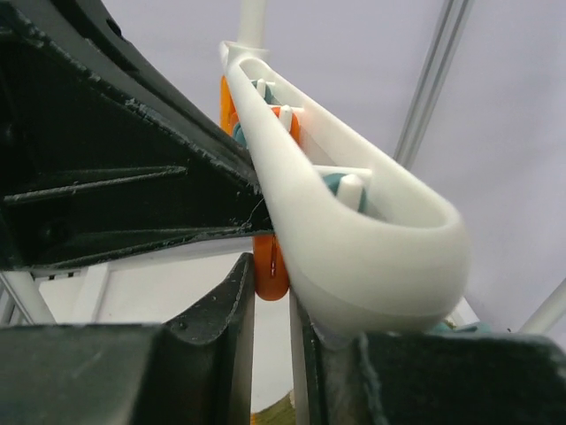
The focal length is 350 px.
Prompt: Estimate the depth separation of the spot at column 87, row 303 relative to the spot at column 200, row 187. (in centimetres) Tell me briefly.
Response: Just about 43.1 cm.

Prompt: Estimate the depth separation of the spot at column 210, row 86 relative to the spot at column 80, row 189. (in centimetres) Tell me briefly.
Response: Just about 42.8 cm.

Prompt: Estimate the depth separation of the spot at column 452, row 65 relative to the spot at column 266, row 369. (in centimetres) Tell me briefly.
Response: Just about 8.6 cm.

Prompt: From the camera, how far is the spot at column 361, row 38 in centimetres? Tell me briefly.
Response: The camera is 53.8 cm from the spot at column 361, row 38.

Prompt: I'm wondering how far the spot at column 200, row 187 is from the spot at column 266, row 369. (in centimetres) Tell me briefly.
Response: Close to 45.5 cm.

